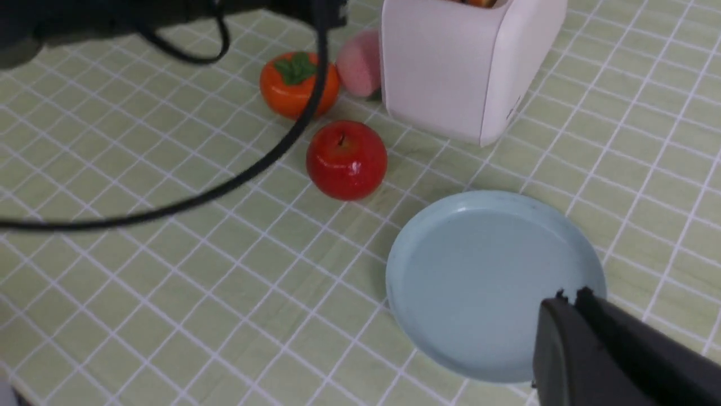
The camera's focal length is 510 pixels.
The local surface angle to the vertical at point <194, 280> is 90 deg.
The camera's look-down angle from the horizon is 54 deg.
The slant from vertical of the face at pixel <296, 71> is 80 deg.
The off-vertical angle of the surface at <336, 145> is 81 deg.
